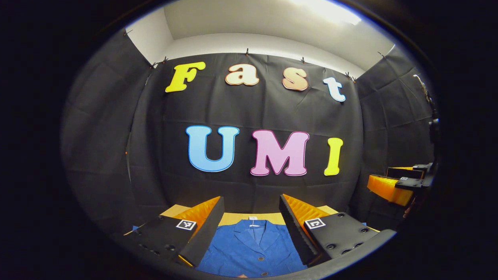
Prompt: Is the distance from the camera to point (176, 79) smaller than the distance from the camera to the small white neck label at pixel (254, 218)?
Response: no

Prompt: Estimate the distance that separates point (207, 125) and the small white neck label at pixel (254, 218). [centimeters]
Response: 71.8 cm

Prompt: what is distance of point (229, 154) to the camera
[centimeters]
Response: 76.1 cm

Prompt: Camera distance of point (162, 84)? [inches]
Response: 30.6 in

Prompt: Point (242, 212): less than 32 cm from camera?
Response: no

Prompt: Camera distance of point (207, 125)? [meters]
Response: 0.773 m

